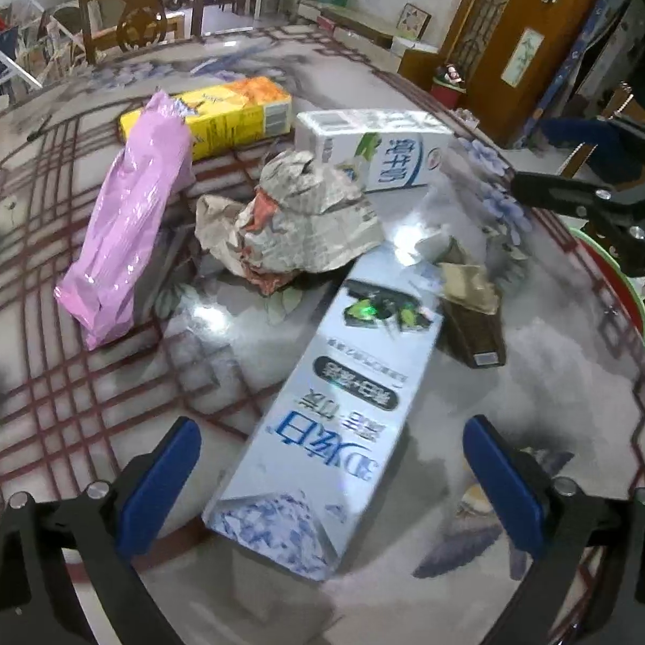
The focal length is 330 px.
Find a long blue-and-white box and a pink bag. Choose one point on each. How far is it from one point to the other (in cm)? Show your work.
Long blue-and-white box: pixel (335, 419), depth: about 11.7 cm
Pink bag: pixel (131, 221), depth: about 12.4 cm
Gap across the image: about 12.3 cm
Depth gap = 12.4 - 11.7 = 0.7 cm
Distance = sqrt(gap across the image^2 + depth gap^2) = sqrt(12.3^2 + 0.7^2) = 12.3 cm
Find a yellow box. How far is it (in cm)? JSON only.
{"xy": [222, 117], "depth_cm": 19.2}
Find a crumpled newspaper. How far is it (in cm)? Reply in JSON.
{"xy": [297, 221], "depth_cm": 13.9}
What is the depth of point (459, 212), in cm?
24.2
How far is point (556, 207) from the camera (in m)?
0.117
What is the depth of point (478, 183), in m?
0.271
